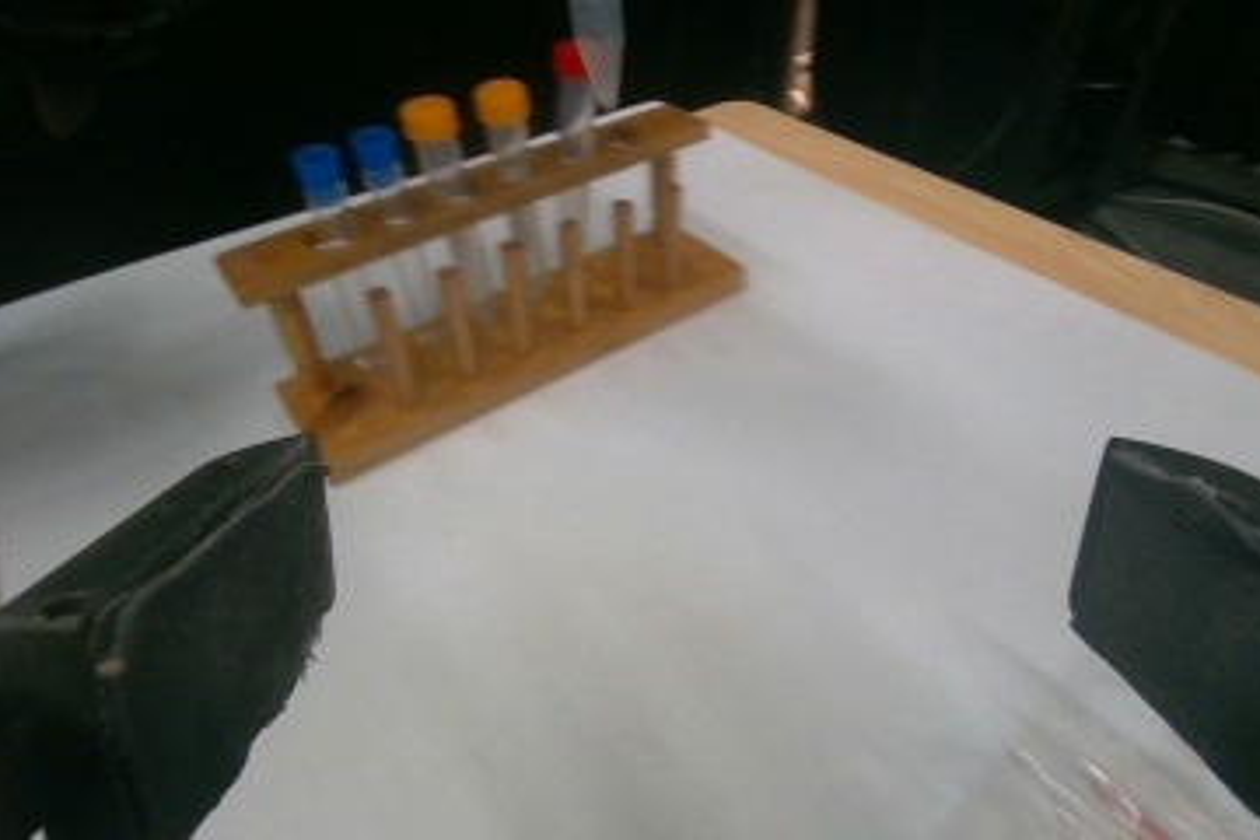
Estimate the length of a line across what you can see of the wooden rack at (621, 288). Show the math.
Actual size ≈ 19.5 cm
Edges: (296, 361), (679, 217)
Size in pixels = √((679 − 296)² + (361 − 217)²) = 409 px
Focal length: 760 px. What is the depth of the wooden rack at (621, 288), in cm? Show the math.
Distance from the camera = focal length × actual size ÷ size in pixels = 760 × 19.5 ÷ 409 = 36.2 cm
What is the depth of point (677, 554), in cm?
29.3
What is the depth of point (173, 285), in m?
0.455
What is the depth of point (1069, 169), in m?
1.521
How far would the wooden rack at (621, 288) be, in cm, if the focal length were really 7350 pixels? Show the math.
Distance from the camera = focal length × actual size ÷ size in pixels = 7350 × 19.5 ÷ 409 = 350.4 cm
